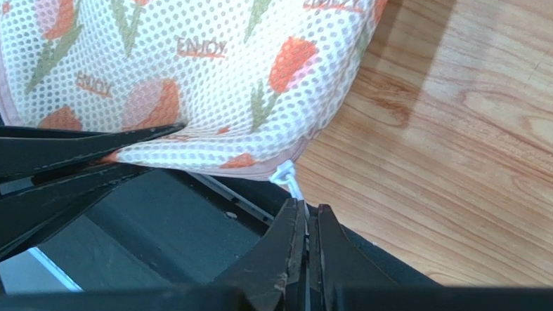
In the real scene, point (4, 74) and point (247, 205) are separated by 125 mm, point to point.
Point (124, 104) has a depth from the camera of 191 mm.
Taking depth into account, point (518, 145) and point (372, 300) are 150 mm apart.
From the look of it, point (518, 145) is 158 mm from the camera.
Point (380, 216) lies at roughly 194 mm from the camera.
The estimated depth of point (4, 74) from the camera is 207 mm.
From the look of it, point (141, 166) is 172 mm from the camera.
Point (372, 300) lies at roughly 33 mm from the camera.
